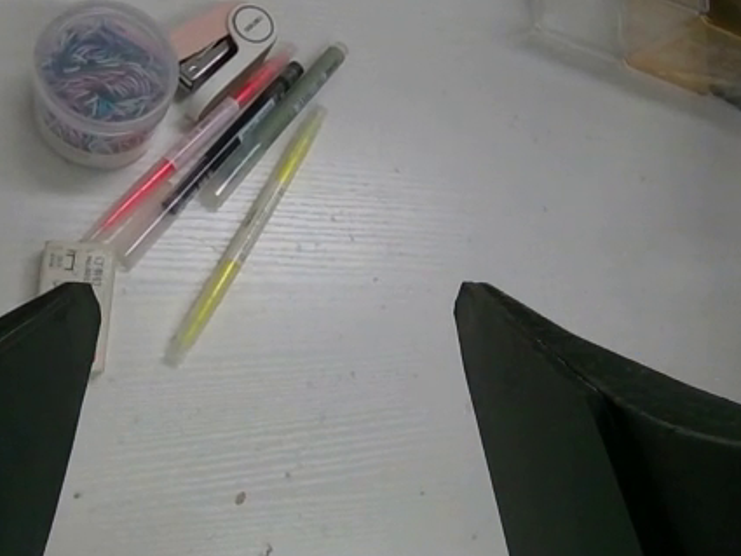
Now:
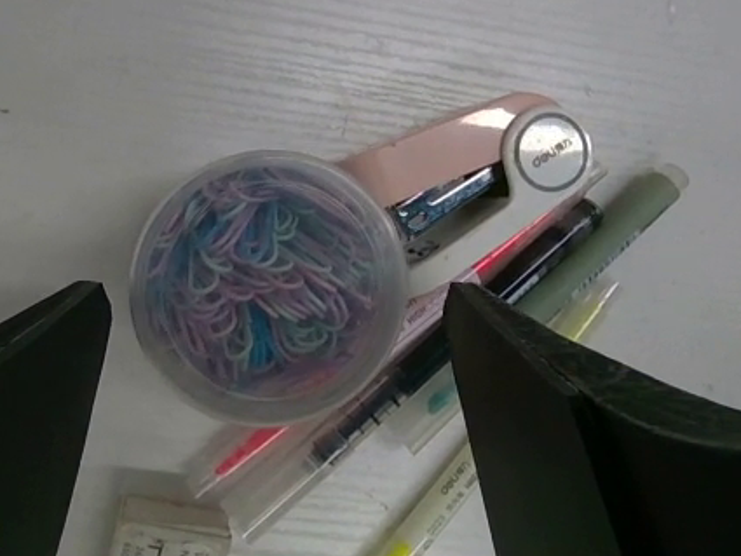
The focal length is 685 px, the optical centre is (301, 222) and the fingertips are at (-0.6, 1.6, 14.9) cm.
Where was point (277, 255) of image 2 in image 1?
[111, 58]
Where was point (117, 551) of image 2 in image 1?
[47, 259]
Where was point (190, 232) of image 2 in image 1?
[64, 47]
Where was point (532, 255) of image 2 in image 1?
[269, 90]
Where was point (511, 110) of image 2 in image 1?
[230, 5]
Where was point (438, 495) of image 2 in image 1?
[244, 228]
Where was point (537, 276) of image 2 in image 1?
[273, 99]
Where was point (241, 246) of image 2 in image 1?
[91, 53]
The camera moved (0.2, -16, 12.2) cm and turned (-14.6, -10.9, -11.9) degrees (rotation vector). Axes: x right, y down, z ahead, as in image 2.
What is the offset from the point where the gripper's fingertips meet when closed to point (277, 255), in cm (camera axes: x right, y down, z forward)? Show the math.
Same point in image 1: (111, 58)
Lens distortion: small
With the camera's turn undone = (111, 58) rotated by (14.6, 10.9, 11.9) degrees = (292, -160)
Shift in y = -160 - 255 = -415 px
Pixels from centre = -160 - 222 = -382 px
Depth = (focal length * move down - pixels from centre * move ahead) / shift = (685 * (-16) - (-382) * 12.2) / (-415) = (-10960 - (-4660.4)) / (-415) = -6299.6 / (-415) = 15.2 cm
Right of the camera = (x - centre x) * depth / focal length = (277 - 301) * 15.2 / 685 = -0.5 cm
Down from the camera = (y - centre y) * depth / focal length = (255 - 222) * 15.2 / 685 = 0.7 cm
From the fingertips = (right, down, depth) - fingertips = (-0.5, 0.7, 15.2) - (-0.6, 1.6, 14.9) = (0.1, -0.9, 0.3) cm
Between the fingers? maybe
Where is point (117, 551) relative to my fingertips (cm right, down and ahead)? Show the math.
Same point in image 1: (47, 259)
Lens distortion: small
With the camera's turn undone = (47, 259) rotated by (14.6, 10.9, 11.9) degrees = (198, 47)
Shift in y = 47 - 551 = -504 px
Pixels from centre = 47 - 222 = -175 px
Depth = (focal length * move down - pixels from centre * move ahead) / shift = (685 * (-16) - (-175) * 12.2) / (-504) = (-10960 - (-2135)) / (-504) = -8825 / (-504) = 17.5 cm
Right of the camera: about -4.8 cm
Down from the camera: about 8.6 cm
From the fingertips = (right, down, depth) - fingertips = (-4.8, 8.6, 17.5) - (-0.6, 1.6, 14.9) = (-4.2, 7.0, 2.6) cm
Between the fingers? no
